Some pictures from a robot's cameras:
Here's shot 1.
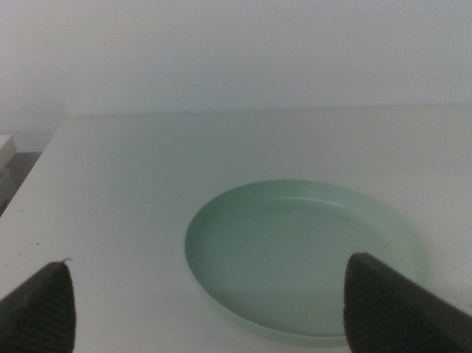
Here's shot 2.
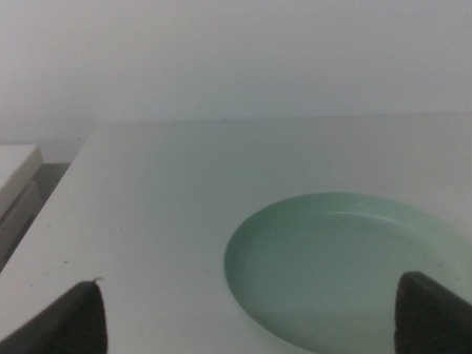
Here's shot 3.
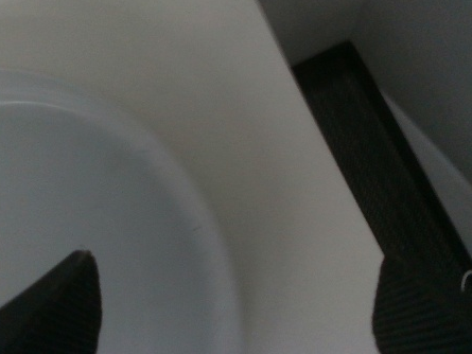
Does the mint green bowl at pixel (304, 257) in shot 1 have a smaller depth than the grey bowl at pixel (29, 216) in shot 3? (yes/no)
no
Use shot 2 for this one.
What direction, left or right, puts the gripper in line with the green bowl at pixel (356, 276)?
right
